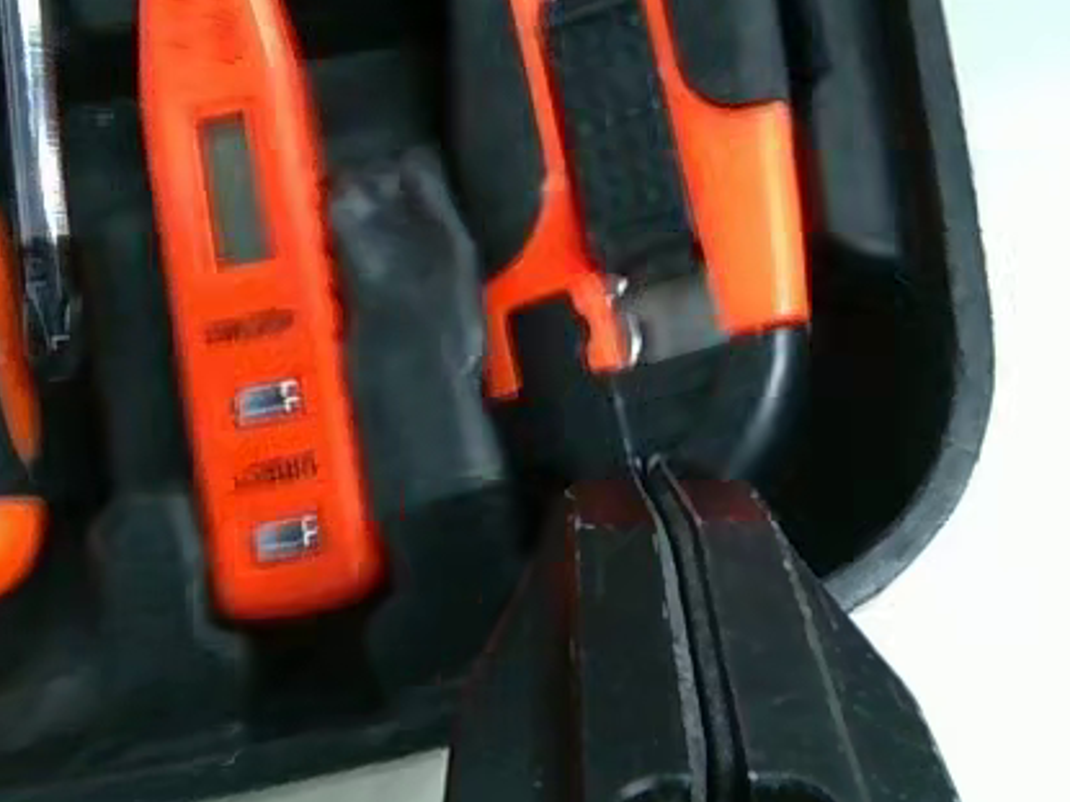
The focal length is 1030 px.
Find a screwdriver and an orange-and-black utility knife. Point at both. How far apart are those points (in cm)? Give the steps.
Screwdriver: pixel (235, 166), depth ≈ 10.8 cm
Orange-and-black utility knife: pixel (620, 76), depth ≈ 11.1 cm
Difference in the image plane ≈ 4.2 cm
Depth difference = 11.1 - 10.8 = 0.3 cm
Total distance = sqrt(difference in the image plane^2 + depth difference^2) = sqrt(4.2^2 + 0.3^2) = 4.2 cm
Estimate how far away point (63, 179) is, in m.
0.111
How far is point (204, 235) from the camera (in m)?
0.107
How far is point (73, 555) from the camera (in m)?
0.108
